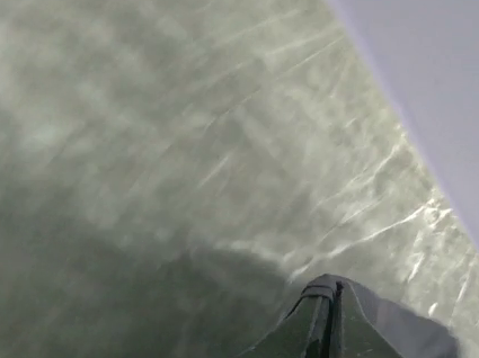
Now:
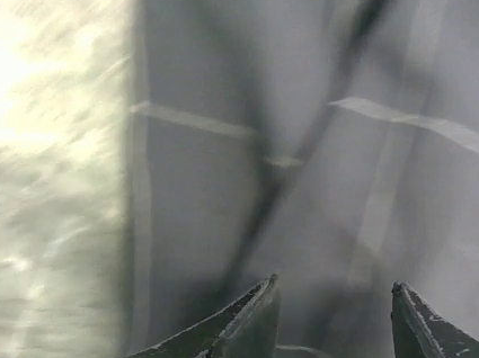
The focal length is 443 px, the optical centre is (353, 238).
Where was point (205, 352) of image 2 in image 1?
on the gripper
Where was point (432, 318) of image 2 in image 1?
on the gripper
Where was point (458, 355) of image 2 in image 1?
on the gripper
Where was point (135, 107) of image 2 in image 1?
out of view
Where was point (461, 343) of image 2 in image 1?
on the gripper
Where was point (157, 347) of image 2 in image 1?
on the gripper
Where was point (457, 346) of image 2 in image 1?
on the gripper
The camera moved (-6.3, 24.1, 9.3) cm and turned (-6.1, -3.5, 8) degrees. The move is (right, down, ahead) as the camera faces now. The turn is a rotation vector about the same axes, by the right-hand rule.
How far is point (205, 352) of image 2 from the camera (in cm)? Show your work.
In image 1: it moves with the camera, so can't triangulate
Estimated depth ~ 8.5 cm
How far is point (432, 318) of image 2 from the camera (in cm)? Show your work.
In image 1: it moves with the camera, so can't triangulate
Estimated depth ~ 10.9 cm
